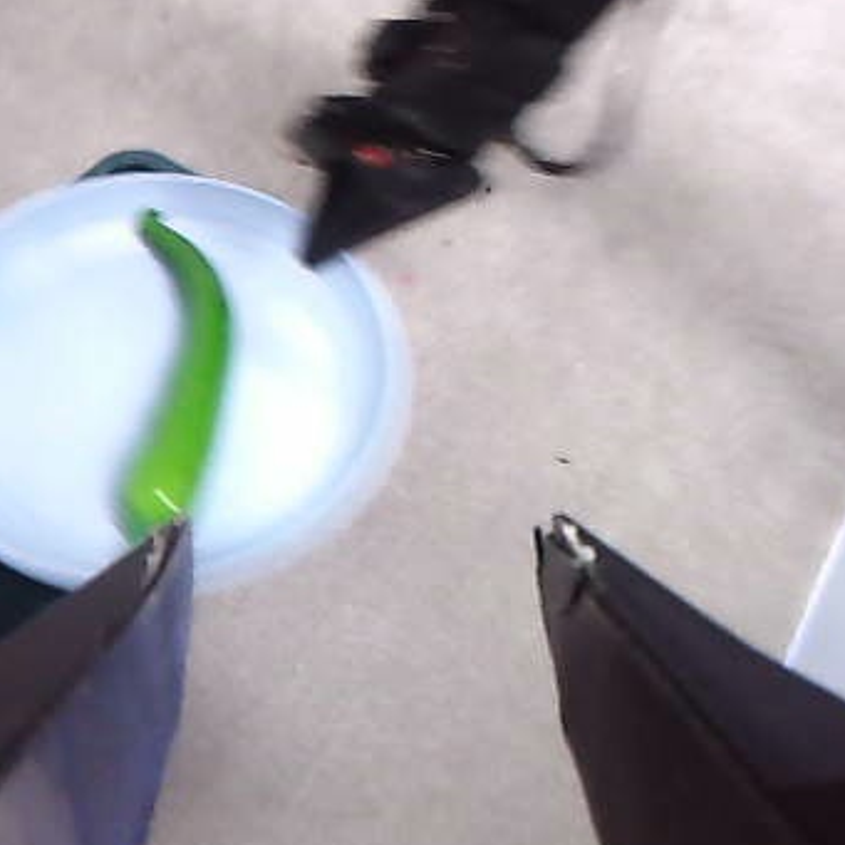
Question: Should the hand be moved left or right to match up with the pepper at (182, 382)?
Answer: I'd say left.

Question: How far does the hand have to reach forward to get level with the plate at (30, 377)?
Answer: 314 mm more.

Question: Compute the lateral displacement of the plate at (30, 377) from the center of the fingertips.
Answer: Approximately 140 mm left.

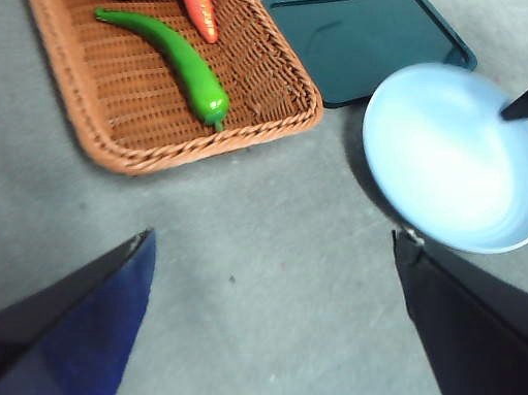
Question: Should the hand be moved left or right to match up with the pepper at (175, 57)?
Answer: I'd say left.

Question: How far does the hand have to reach forward to get level with the pepper at (175, 57)?
Answer: 295 mm more.

Question: Compute the lateral displacement of the wicker basket at (296, 116) from the center of the fingertips.
Answer: Approximately 15 mm right.

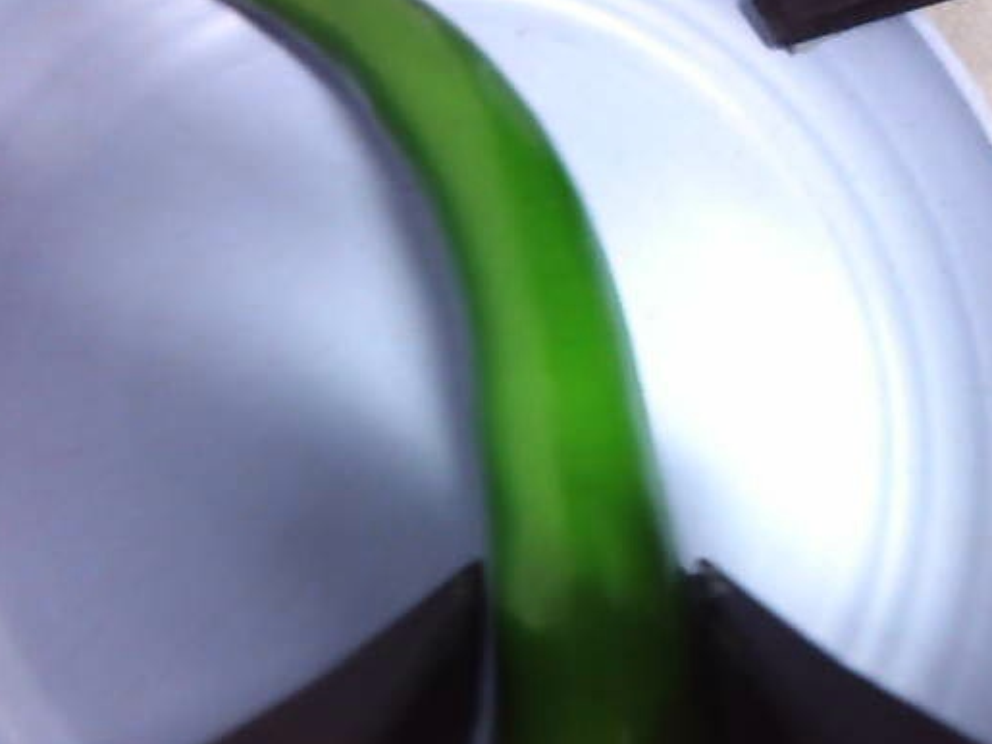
Question: Compute the lateral displacement of the pepper at (555, 432) from the center of the fingertips.
Answer: Approximately 5 mm left.

